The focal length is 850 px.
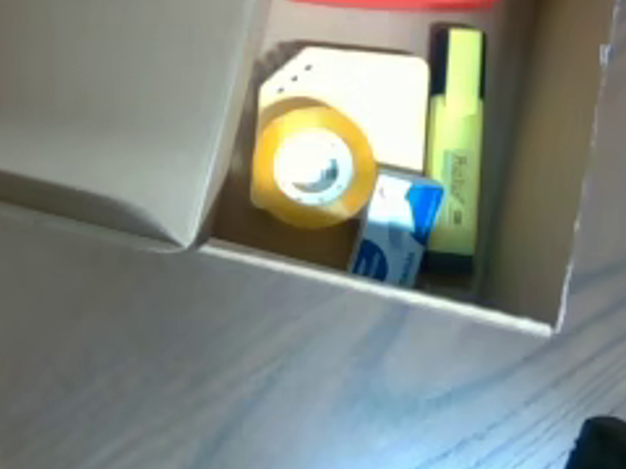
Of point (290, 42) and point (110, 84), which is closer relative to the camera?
point (110, 84)

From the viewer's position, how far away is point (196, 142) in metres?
0.316

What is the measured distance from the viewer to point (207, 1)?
0.320 meters

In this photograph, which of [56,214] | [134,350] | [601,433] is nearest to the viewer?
[601,433]

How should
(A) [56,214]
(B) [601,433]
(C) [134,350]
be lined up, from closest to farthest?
1. (B) [601,433]
2. (A) [56,214]
3. (C) [134,350]

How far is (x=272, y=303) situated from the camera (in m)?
0.418

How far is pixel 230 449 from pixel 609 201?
0.217 m

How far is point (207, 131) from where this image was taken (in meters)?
0.316

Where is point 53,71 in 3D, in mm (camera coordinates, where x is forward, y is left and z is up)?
(311, 100, 62)

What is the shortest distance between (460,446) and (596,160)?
15.2 cm

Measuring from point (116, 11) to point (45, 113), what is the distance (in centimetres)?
4.8

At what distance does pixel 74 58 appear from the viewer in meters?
0.312

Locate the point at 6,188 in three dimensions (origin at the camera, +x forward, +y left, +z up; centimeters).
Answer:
(30.8, 11.6, 1.7)

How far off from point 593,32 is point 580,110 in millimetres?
31

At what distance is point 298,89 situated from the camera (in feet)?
1.343

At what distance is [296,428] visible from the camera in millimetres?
416

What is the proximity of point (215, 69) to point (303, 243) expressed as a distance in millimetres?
123

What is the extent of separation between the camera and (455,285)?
421mm

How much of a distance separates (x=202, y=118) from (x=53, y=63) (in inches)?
2.42

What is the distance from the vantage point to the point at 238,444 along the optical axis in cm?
41.3

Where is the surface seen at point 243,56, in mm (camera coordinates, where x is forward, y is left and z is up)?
(323, 27, 69)

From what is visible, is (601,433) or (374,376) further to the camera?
(374,376)

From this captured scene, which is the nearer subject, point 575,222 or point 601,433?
point 601,433
